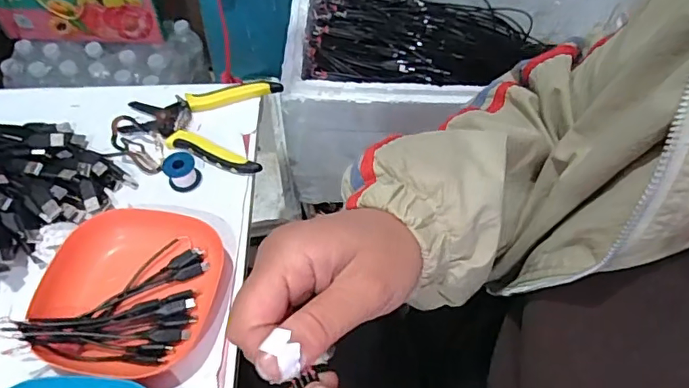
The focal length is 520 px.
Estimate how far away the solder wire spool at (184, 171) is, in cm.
49.7
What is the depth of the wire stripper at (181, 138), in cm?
54.1
